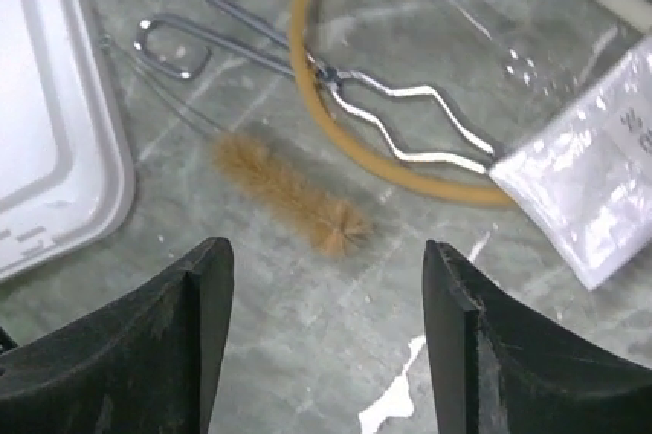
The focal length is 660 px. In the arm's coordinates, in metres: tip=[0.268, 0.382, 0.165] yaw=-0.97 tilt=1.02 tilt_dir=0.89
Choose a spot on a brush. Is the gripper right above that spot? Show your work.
Brush: at (290, 194)
Spot straight below the gripper: (490, 241)
Offset right in the picture ≈ -0.089 m
Offset up in the picture ≈ 0.021 m
Picture right, in the arm's axes = (cos(yaw), sin(yaw)) = (cos(-0.97), sin(-0.97)) = (0.565, -0.825)
Picture up, in the arm's axes = (-sin(yaw), cos(yaw)) = (0.825, 0.565)
Move = offset right × picture right + offset up × picture up = -0.089 × (0.565, -0.825) + 0.021 × (0.825, 0.565) = (-0.033, 0.085) m
Goal = tip + move = (0.268, 0.382) + (-0.033, 0.085) = (0.235, 0.467) m
Length of the move = √((-0.033)² + 0.085²) = 0.091 m
Lined up (within 0.02 m)? 0.091 ≥ 0.02, so no
